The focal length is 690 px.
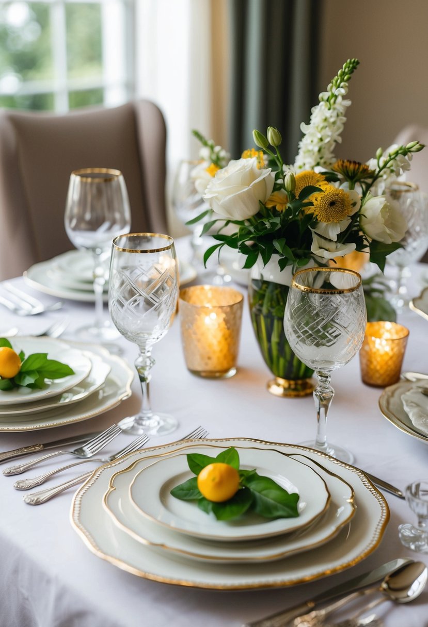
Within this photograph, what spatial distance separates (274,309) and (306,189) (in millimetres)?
193

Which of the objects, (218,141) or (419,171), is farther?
(218,141)

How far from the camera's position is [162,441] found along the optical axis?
0.87 m

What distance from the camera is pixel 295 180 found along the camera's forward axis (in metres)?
0.88

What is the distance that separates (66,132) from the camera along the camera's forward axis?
1.97 m

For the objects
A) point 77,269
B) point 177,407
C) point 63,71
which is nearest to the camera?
point 177,407

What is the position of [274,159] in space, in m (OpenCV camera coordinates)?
(0.08, -0.22, 0.96)

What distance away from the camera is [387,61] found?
3475mm

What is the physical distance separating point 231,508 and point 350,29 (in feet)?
11.3

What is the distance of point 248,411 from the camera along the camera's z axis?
96 centimetres

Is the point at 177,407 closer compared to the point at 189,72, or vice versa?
the point at 177,407

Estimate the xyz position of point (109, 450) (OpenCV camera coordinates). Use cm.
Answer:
(-13, 17, 84)

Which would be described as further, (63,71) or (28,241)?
(63,71)

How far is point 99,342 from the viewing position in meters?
1.17

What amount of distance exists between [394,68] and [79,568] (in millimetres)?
3348

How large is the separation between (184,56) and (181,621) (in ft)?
9.04

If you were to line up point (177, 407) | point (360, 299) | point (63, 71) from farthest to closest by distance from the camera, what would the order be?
point (63, 71) → point (177, 407) → point (360, 299)

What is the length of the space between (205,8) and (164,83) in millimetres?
366

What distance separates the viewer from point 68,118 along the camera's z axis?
1996mm

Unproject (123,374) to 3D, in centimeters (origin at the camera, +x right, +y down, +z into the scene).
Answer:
(-13, 9, 102)

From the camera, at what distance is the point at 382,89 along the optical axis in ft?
11.6

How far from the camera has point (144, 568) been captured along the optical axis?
599 millimetres

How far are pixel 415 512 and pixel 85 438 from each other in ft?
1.35
